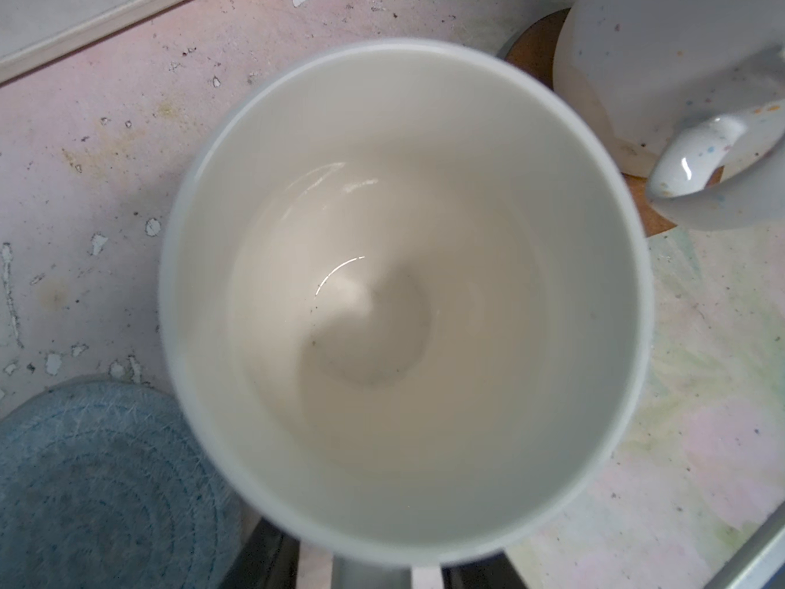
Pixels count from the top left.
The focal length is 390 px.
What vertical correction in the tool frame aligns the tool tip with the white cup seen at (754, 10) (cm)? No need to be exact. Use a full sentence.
The gripper's vertical error to the white cup seen at (754, 10), expressed in its own frame, is 10 cm up.
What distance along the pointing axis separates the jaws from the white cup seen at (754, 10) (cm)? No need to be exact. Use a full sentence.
Counting only the direction the gripper points, the white cup seen at (754, 10) is ahead of the jaw tips by 5 cm.
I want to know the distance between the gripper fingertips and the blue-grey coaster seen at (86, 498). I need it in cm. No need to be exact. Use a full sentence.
Right now, the blue-grey coaster seen at (86, 498) is 12 cm from the gripper tips.
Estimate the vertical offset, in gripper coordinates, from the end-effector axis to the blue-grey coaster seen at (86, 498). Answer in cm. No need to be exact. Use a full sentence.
For the arm to point straight at the blue-grey coaster seen at (86, 498), its up/down shift in the end effector's frame is 5 cm down.
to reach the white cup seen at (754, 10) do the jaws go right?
yes
